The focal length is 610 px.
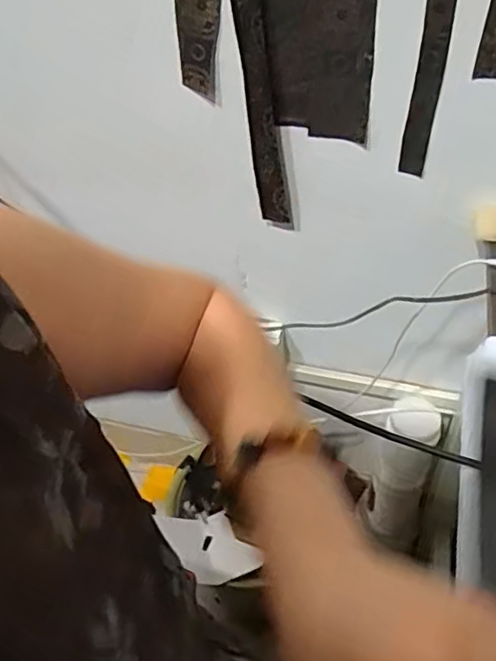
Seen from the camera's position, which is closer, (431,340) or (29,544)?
(29,544)

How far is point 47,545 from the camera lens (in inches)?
9.45

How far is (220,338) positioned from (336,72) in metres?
0.351

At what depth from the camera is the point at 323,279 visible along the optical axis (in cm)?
78.7

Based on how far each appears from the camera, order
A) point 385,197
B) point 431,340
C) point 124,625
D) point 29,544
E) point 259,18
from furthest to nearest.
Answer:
point 431,340
point 385,197
point 259,18
point 124,625
point 29,544

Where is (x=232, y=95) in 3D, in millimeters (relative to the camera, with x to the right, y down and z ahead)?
(-16, -251, 636)

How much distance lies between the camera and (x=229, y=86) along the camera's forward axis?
63.0cm

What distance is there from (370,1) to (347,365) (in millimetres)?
526

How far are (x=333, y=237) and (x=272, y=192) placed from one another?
0.099 meters

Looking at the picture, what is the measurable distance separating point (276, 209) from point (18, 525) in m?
0.560

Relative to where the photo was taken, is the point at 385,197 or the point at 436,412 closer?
the point at 385,197

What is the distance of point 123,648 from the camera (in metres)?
0.254

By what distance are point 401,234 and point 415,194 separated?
0.175ft

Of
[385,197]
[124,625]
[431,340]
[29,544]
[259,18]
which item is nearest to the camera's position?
[29,544]

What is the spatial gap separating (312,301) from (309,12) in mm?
354

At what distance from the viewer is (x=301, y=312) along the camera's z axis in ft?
2.670

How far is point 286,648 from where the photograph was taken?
0.270m

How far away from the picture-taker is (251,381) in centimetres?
41.1

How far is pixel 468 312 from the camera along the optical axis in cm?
78.3

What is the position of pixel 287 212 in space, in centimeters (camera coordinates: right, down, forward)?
(4.8, -14.2, 72.6)

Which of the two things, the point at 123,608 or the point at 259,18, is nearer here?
the point at 123,608

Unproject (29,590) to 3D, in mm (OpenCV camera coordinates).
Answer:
(-79, 94, 226)

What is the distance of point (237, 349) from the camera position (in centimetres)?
41.5
